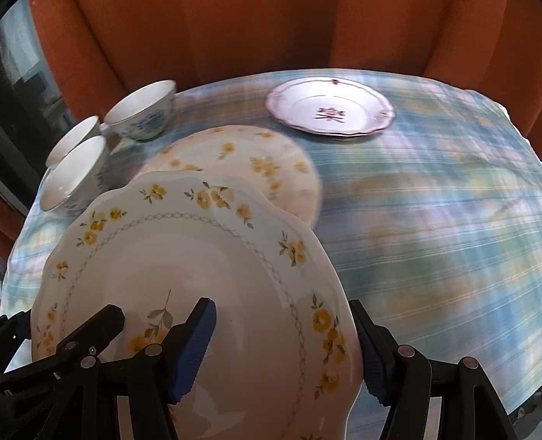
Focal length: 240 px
[request] Depth of pixel (203, 244) from the viewer?
[reply] ~0.132 m
[request] I want to know how far pixel (322, 231) is from the camera.
[reply] ~0.212 m
[request] Does pixel (334, 369) lie farther from the camera than pixel (270, 315)? Answer yes or no.
[reply] no
[request] Quick one: depth of pixel (239, 85)?
[reply] ~0.394 m
[request] Please determine how far apart pixel (334, 369) and pixel (225, 159) are.
[reply] ~0.232 m
